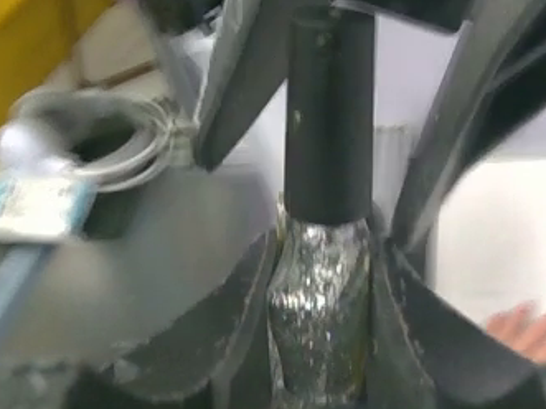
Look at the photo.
Question: Find which of the surface at (301, 106) and the surface at (536, 71) lies farther from the camera.
1) the surface at (301, 106)
2) the surface at (536, 71)
Answer: 2) the surface at (536, 71)

Question: Find which of the surface at (400, 304) and the surface at (431, 272) lies farther from the camera.
1) the surface at (431, 272)
2) the surface at (400, 304)
Answer: 1) the surface at (431, 272)

Question: Find which of the surface at (358, 385) and the surface at (188, 239) lies farther from the camera.
1) the surface at (188, 239)
2) the surface at (358, 385)
Answer: 1) the surface at (188, 239)

